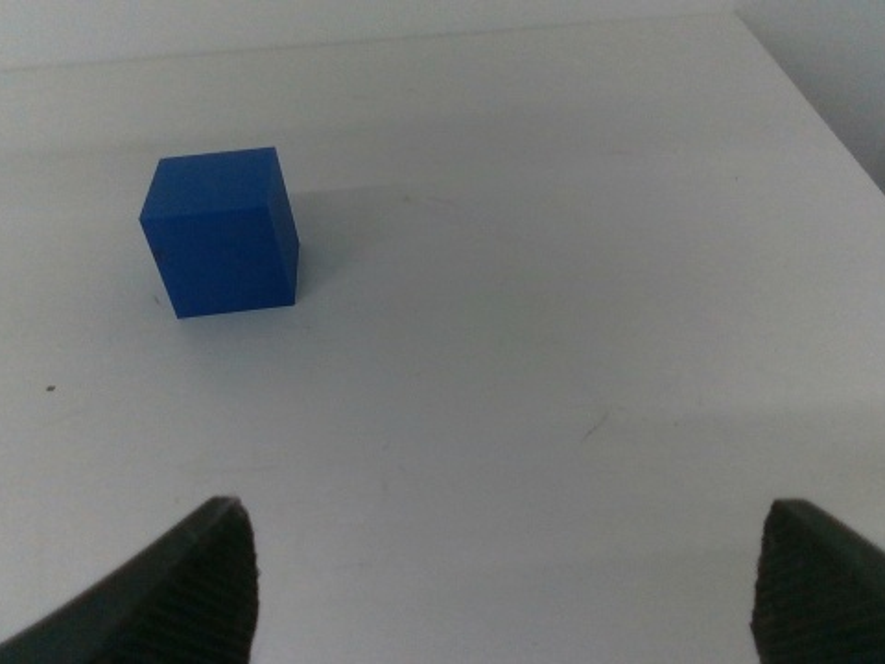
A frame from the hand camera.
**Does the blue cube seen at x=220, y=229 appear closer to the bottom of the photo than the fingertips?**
No

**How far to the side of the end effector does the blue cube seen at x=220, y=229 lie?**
4.2 inches left

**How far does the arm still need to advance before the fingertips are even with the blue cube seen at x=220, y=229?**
About 9.2 inches

